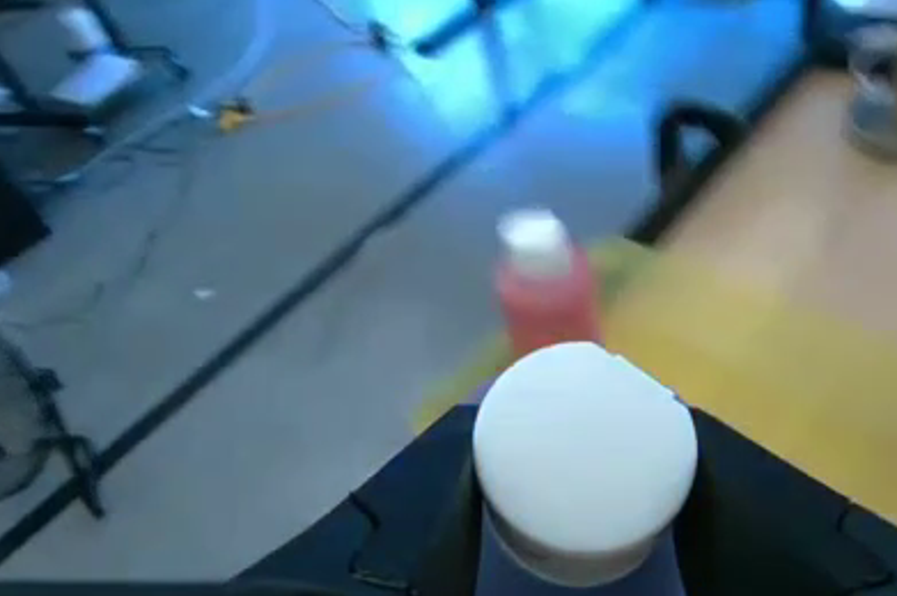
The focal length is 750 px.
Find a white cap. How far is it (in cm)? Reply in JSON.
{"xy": [583, 429], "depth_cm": 8.9}
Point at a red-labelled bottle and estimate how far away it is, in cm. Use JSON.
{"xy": [544, 276], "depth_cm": 35.6}
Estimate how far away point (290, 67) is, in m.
2.995
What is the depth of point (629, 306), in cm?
50.7
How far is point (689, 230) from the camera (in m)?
0.572
